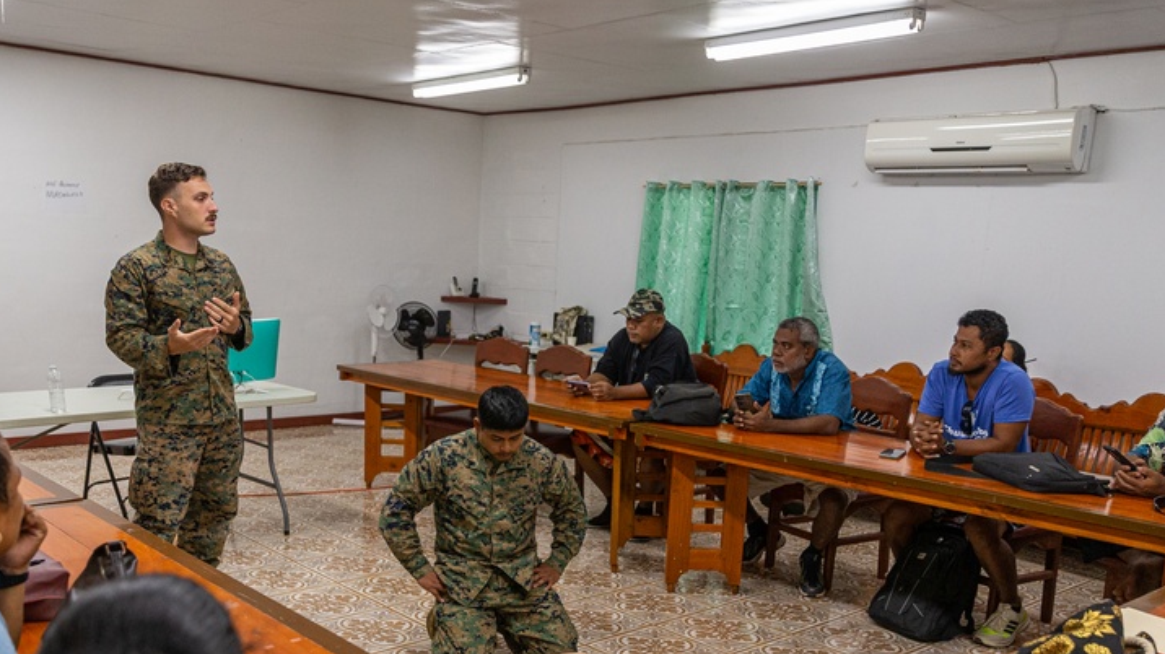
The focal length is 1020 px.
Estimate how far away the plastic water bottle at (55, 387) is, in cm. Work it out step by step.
Edge pixels: (54, 366), (57, 414)
Actual span: about 22.7 cm
Apparent span = sqrt((57 - 54)^2 + (414 - 366)^2) = 48 px
Depth = focal length * actual span / apparent span = 1020 * 22.7 / 48 = 482.4 cm
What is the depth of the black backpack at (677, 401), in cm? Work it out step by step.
Edge pixels: (633, 412), (721, 412)
Actual span: about 39.5 cm
Apparent span = 721 - 633 = 88 px
Depth = focal length * actual span / apparent span = 1020 * 39.5 / 88 = 457.8 cm
